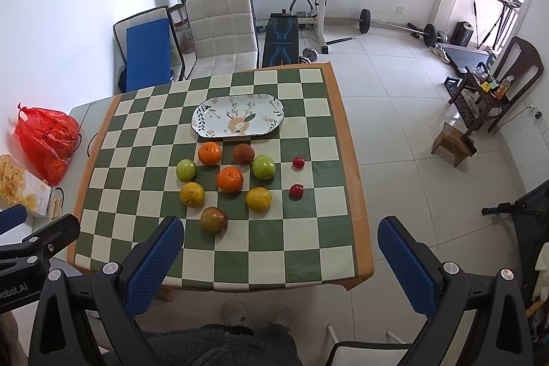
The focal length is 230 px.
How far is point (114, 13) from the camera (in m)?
1.028
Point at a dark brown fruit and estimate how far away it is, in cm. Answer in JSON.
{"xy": [243, 153], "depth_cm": 57.6}
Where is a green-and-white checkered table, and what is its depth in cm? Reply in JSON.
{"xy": [313, 234], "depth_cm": 50.8}
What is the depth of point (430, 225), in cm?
116.3
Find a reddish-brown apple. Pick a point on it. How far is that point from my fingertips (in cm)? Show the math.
Where the fingertips would meet: at (282, 214), depth ≈ 12.9 cm
Reddish-brown apple: at (213, 221), depth ≈ 47.4 cm
Forward = object depth - fingertip depth = 47.4 - 12.9 = 34.5 cm
Right of the fingertips ≈ -14.5 cm
Down from the fingertips ≈ 11.7 cm
Total distance = sqrt(forward^2 + right^2 + down^2) = sqrt(34.5^2 + (-14.5)^2 + 11.7^2) = 39.2 cm
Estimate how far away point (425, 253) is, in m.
0.075
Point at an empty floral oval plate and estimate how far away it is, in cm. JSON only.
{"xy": [238, 120], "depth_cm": 68.2}
